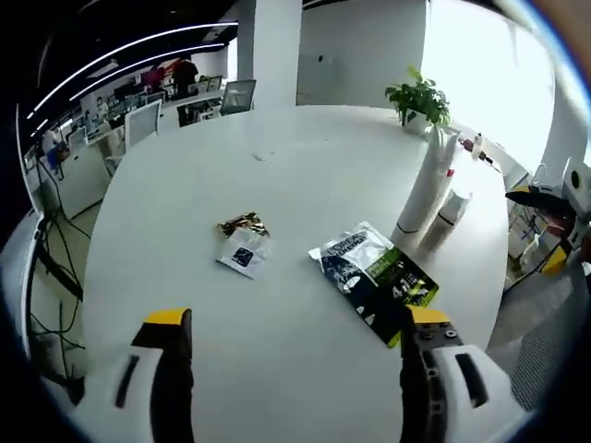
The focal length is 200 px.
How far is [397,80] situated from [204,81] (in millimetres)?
3041

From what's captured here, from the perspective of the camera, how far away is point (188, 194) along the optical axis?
0.337 m

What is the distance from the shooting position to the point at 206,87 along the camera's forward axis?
2.491 metres

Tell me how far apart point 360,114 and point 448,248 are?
0.947m

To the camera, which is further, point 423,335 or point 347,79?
point 347,79

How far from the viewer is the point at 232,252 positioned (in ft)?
0.793

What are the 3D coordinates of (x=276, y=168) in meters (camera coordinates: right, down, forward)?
(-0.049, -0.115, 0.410)

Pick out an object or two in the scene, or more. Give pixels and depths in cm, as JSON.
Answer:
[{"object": "small white-and-gold sachet", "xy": [244, 242], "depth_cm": 25.8}, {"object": "tube", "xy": [426, 180], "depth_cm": 18.8}, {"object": "green-and-black sachet", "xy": [377, 275], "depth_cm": 22.4}]

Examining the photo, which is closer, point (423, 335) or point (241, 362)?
point (423, 335)

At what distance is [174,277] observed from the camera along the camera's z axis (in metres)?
0.209

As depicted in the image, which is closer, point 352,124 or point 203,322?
point 203,322

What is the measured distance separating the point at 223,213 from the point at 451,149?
1.109 ft

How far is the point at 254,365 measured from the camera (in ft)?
0.484

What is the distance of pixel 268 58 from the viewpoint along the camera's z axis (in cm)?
194.6

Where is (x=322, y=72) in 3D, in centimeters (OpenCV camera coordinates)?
(38.5, -244.5, 249.2)

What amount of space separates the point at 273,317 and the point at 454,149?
0.285 metres

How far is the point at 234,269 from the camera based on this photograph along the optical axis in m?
0.227

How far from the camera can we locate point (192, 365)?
0.135 meters
